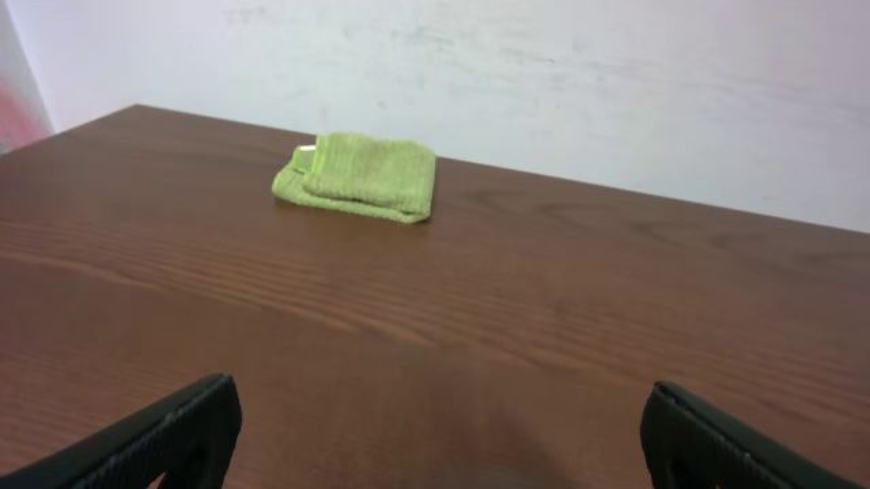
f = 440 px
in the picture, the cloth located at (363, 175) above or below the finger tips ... above
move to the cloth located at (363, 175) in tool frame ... left: 82 millimeters, then down: 72 millimeters, then forward: 393 millimeters
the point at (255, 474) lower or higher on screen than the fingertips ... lower
